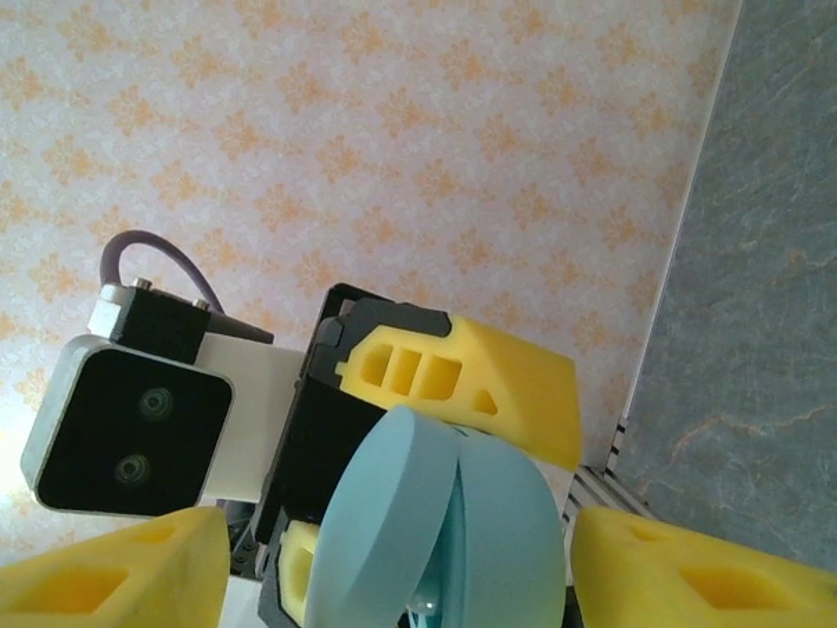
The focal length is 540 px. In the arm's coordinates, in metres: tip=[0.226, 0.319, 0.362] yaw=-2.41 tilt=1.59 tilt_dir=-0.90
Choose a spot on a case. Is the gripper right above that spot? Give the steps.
Case: at (428, 541)
Where the gripper would land: (401, 532)
Error right in the image ~ 0.012 m
Error up in the image ~ -0.014 m
Image right, in the arm's axes = (cos(yaw), sin(yaw)) = (cos(-2.41), sin(-2.41)) = (-0.744, -0.668)
Image up, in the arm's axes = (-sin(yaw), cos(yaw)) = (0.668, -0.744)
Move = error right * image right + error up * image up = 0.012 * (-0.744, -0.668) + (-0.014) * (0.668, -0.744) = (-0.018, 0.002) m
New position = tip + move = (0.226, 0.319) + (-0.018, 0.002) = (0.208, 0.321) m
Length of the move = sqrt((-0.018)**2 + 0.002**2) = 0.018 m
Lined up (within 0.02 m)? 0.018 < 0.02, so yes
